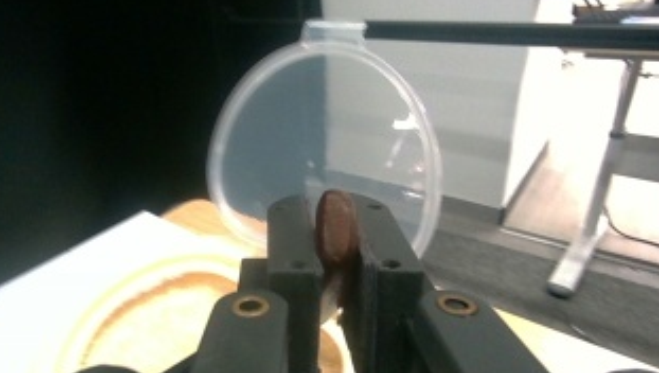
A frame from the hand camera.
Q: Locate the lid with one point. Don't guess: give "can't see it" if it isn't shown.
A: (323, 134)
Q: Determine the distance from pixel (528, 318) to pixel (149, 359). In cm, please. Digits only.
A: 141.0
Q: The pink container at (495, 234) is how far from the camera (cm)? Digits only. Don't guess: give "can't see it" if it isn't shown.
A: can't see it
